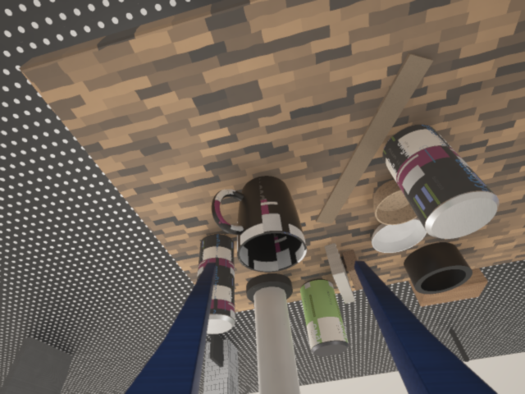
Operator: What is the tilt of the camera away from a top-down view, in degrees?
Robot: 45 degrees
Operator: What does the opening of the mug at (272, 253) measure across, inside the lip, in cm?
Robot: 7.4cm
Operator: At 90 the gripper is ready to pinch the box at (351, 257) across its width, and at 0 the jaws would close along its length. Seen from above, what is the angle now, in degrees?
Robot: 67 degrees
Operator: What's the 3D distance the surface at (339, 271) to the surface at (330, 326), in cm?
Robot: 11.6cm
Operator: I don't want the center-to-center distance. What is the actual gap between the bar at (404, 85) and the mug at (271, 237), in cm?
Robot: 5.8cm
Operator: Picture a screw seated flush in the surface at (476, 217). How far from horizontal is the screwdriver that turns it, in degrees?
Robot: 90 degrees
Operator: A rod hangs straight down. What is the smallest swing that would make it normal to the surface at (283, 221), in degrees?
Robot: 89 degrees
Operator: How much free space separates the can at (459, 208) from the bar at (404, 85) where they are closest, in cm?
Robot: 0.5cm
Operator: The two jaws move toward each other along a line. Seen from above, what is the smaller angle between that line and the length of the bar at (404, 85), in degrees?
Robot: 77 degrees
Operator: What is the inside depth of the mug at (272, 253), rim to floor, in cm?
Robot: 9.5cm
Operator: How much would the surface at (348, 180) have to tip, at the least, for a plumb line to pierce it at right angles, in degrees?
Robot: 0 degrees
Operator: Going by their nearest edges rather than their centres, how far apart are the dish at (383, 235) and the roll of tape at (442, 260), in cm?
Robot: 4.8cm
